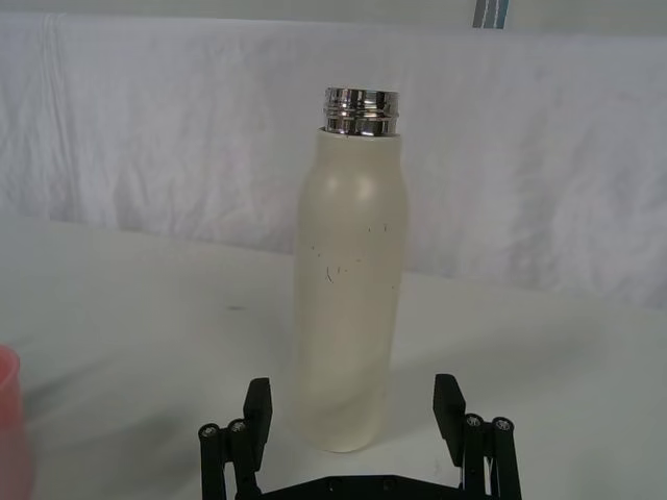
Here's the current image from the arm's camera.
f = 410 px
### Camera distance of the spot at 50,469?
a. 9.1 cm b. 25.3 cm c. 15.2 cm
b

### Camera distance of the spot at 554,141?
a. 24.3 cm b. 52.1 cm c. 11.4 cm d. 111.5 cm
b

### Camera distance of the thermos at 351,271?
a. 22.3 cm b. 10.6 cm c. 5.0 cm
a

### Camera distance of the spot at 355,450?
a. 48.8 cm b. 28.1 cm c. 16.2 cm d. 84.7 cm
b

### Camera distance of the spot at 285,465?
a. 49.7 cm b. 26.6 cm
b

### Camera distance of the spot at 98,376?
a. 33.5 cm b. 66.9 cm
a

